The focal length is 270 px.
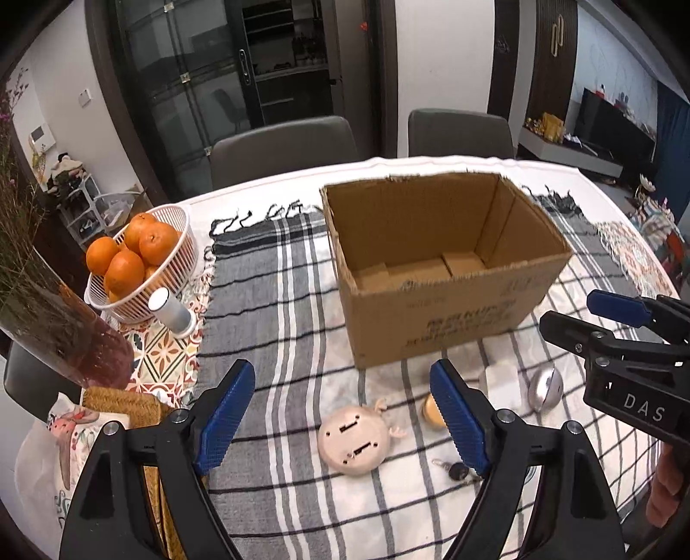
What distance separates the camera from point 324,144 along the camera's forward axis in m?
0.567

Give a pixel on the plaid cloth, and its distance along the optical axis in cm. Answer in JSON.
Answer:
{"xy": [268, 275], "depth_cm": 39.2}

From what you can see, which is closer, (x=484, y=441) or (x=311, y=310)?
(x=484, y=441)

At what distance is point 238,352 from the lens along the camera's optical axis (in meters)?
0.319

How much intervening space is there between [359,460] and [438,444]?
92mm

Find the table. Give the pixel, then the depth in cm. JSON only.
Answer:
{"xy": [431, 166], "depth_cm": 56.6}

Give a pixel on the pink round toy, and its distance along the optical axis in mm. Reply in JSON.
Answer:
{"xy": [354, 442], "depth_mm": 220}

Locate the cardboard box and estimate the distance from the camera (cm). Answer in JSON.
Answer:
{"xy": [449, 314], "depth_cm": 21.9}

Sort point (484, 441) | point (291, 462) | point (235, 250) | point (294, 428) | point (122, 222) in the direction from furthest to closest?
point (122, 222), point (235, 250), point (294, 428), point (291, 462), point (484, 441)

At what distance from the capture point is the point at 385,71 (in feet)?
3.174

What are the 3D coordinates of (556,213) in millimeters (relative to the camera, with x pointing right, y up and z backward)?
(501, 187, -448)

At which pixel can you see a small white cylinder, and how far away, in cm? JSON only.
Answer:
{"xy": [170, 312], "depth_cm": 30.4}

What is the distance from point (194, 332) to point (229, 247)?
0.171 meters

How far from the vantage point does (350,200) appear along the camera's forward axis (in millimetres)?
273

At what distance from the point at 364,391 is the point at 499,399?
0.154 meters

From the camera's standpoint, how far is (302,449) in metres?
0.246

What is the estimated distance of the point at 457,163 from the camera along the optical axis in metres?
0.575

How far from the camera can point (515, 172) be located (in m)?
0.556

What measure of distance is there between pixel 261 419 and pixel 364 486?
0.445ft

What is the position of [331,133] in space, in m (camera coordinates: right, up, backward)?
(-0.026, 0.383, -0.553)

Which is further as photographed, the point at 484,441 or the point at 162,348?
the point at 162,348

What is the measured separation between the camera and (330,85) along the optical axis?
1197 mm
